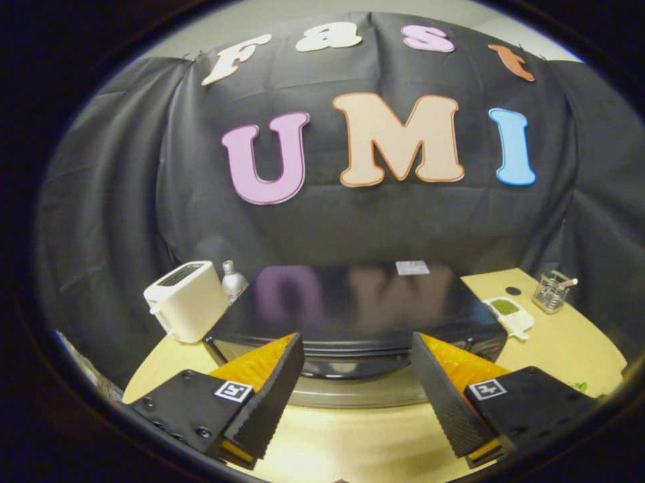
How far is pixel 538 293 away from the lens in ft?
1.163

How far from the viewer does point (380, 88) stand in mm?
468

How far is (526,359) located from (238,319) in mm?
488

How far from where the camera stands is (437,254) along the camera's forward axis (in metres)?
0.600

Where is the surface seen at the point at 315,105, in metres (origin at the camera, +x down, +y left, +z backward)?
(-0.450, 0.043, -0.524)

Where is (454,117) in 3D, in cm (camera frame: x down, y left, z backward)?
(-43.0, -35.7, -45.6)

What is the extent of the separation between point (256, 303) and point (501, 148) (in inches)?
30.73

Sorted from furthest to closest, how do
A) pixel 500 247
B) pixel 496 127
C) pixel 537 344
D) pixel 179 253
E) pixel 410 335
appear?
pixel 179 253
pixel 500 247
pixel 496 127
pixel 537 344
pixel 410 335

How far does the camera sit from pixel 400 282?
0.293 m

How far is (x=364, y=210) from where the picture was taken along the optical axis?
1.982 feet

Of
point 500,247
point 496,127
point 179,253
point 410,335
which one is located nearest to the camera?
point 410,335

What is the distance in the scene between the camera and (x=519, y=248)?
54.3 cm

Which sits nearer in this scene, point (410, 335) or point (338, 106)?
point (410, 335)

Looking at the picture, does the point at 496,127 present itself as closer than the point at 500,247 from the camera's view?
Yes

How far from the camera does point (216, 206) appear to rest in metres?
0.702

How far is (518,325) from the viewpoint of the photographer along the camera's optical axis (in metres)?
0.299

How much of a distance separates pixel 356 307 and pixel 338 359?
84 mm

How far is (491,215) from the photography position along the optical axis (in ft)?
1.731

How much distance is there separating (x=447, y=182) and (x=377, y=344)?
1.817 ft

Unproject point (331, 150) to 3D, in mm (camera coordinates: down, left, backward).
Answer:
(-288, -15, -562)

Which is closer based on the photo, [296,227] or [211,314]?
[211,314]

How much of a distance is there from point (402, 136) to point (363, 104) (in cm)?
15.5

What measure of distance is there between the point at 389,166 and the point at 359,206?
152 millimetres
